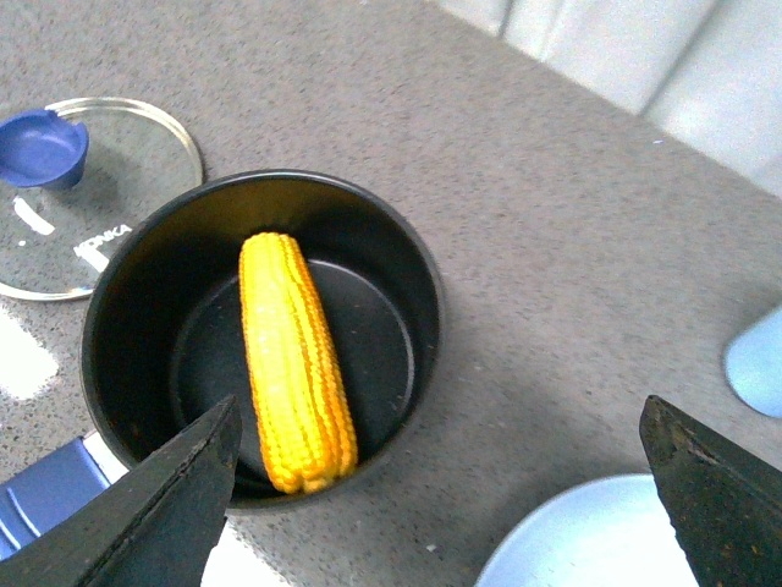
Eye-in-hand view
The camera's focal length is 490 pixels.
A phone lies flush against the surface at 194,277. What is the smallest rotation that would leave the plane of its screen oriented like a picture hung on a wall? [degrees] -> 5 deg.
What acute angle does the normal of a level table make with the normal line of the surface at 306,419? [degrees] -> 1 deg.
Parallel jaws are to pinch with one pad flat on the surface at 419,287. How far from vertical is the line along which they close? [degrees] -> 88 deg.
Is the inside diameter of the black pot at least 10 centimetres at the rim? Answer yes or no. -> Yes.
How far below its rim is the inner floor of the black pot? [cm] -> 8 centimetres.
